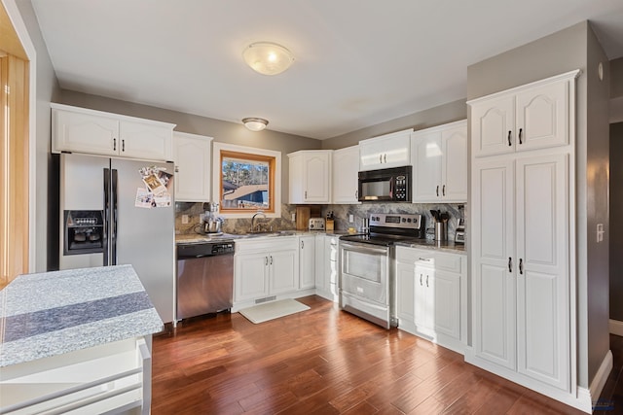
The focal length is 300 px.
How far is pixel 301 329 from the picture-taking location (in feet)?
10.2

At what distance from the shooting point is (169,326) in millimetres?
3178

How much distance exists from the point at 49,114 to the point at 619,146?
17.9 ft

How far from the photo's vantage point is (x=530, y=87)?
212 centimetres

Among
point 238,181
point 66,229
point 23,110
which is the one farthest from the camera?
point 238,181

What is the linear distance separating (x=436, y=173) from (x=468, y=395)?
2.05 meters

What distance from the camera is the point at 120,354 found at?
1.02 m

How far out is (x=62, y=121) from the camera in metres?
2.63

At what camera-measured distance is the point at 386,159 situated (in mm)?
3701

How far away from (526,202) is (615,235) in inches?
77.9

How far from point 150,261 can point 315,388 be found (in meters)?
1.98

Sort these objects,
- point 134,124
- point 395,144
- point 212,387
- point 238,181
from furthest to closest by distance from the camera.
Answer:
point 238,181
point 395,144
point 134,124
point 212,387

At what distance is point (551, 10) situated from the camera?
1826 millimetres

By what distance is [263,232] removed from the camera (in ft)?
14.0

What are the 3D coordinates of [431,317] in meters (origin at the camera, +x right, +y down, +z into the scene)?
(1.17, 1.07, 2.87)

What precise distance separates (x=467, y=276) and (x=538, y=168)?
1037 mm

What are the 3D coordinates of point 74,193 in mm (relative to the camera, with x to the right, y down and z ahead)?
(-2064, -119, 2578)

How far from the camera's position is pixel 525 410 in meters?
1.91

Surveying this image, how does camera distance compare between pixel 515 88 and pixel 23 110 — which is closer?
pixel 23 110

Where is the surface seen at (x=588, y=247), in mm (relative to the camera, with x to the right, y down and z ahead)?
(1825, 263, 1951)

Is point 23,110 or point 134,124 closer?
point 23,110

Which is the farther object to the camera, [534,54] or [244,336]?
[244,336]

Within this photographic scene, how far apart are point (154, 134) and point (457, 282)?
10.9 ft
